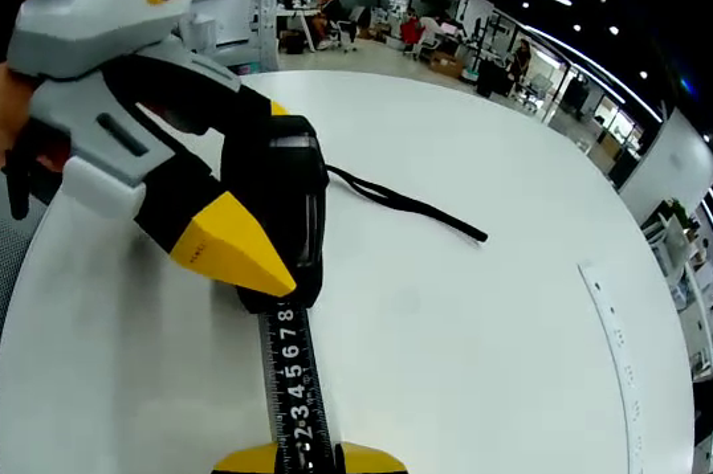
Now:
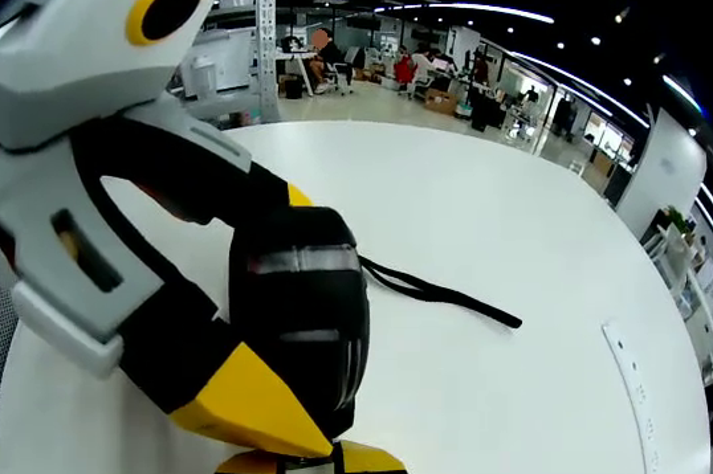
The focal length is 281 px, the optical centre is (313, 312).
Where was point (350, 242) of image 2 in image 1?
[310, 133]
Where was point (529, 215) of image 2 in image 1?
[512, 161]
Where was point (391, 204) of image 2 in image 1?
[373, 137]
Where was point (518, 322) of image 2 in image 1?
[484, 236]
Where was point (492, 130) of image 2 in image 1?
[497, 96]
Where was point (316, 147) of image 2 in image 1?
[308, 91]
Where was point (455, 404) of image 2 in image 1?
[420, 294]
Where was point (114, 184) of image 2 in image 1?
hidden
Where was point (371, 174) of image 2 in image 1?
[358, 113]
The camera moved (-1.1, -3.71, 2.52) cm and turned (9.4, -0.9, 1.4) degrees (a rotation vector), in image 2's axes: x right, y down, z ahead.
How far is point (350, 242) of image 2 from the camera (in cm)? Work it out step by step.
Match in image 1: (310, 133)
Lens distortion: too large to triangulate
Estimated depth ~ 8.8 cm
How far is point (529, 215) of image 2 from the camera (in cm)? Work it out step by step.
Match in image 1: (512, 161)
Lens distortion: too large to triangulate
Estimated depth ~ 26.0 cm
